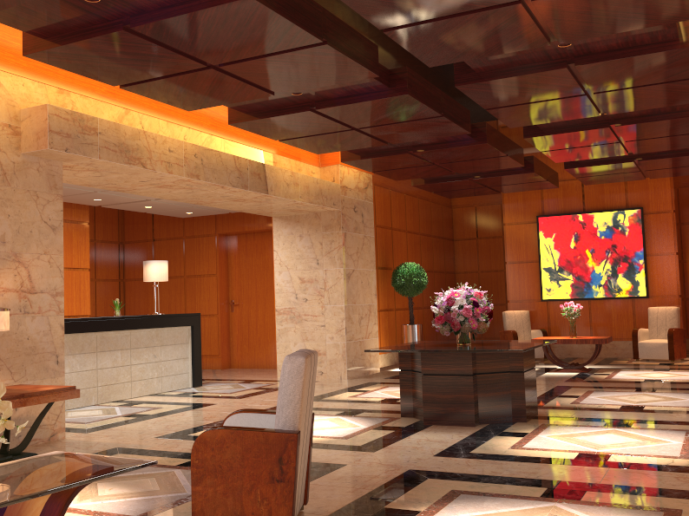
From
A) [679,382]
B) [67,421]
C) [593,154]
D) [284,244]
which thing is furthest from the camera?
[284,244]

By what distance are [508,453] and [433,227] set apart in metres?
11.7

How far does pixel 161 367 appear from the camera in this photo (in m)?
11.2

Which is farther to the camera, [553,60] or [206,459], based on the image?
[553,60]

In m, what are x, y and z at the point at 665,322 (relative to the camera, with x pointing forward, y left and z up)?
(14.18, -5.79, -1.16)

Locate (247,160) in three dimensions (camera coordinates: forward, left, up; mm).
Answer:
(10050, 1273, 1278)

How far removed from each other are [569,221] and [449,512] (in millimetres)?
11871

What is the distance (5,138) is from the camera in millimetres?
6979

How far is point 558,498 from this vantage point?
15.5 ft

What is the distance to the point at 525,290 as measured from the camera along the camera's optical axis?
15876 mm

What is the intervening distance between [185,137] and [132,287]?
24.2 feet

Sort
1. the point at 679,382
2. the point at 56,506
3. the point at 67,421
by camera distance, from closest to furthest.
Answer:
the point at 56,506, the point at 67,421, the point at 679,382

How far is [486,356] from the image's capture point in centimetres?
764

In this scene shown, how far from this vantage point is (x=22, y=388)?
20.6 ft

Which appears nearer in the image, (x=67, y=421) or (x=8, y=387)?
(x=8, y=387)

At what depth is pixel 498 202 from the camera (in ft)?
60.4

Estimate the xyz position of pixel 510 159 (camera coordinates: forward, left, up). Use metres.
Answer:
(11.53, -2.47, 1.47)

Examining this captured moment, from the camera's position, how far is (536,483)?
16.8 feet

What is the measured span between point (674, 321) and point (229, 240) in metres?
8.49

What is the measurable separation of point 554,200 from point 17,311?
11.4 metres

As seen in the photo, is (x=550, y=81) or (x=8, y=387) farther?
(x=550, y=81)

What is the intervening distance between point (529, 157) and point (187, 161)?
21.0ft

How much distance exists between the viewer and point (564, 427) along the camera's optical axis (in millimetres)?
7299
